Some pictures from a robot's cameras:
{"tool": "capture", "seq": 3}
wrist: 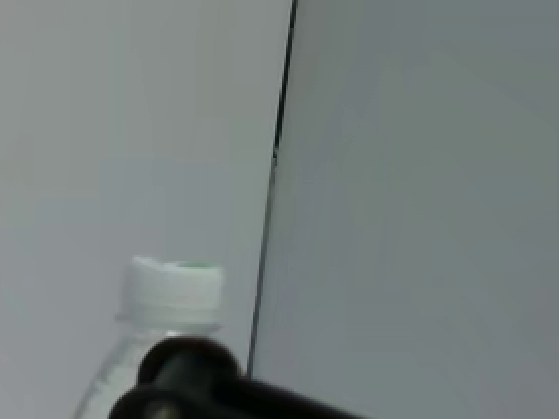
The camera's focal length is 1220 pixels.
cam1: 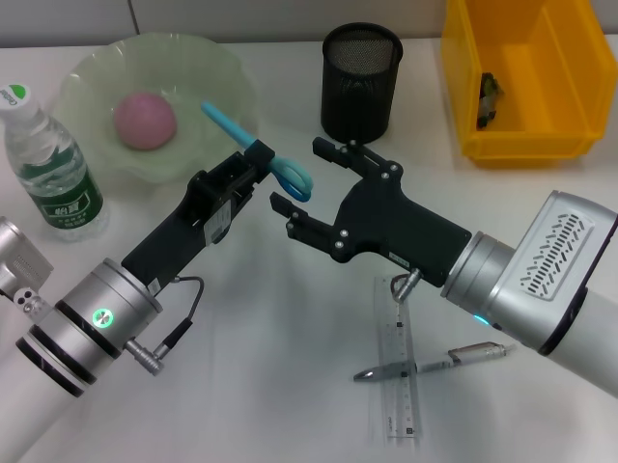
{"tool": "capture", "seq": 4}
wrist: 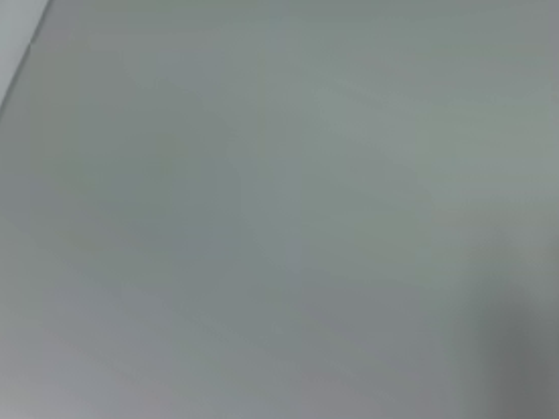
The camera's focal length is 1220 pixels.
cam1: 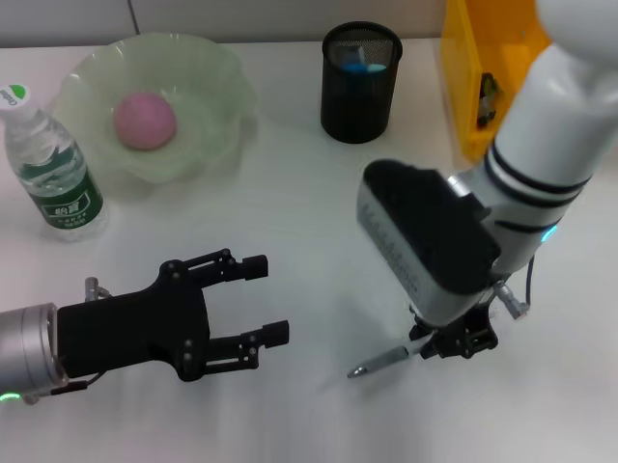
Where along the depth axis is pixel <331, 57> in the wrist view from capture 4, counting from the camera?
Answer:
22.4 centimetres.
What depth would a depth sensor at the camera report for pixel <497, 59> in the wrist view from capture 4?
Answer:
22.2 centimetres.
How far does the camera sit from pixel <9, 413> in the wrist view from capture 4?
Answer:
22.1 centimetres.
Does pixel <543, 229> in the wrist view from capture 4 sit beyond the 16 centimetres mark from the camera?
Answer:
Yep.
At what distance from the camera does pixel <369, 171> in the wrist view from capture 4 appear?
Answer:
22.1 centimetres.
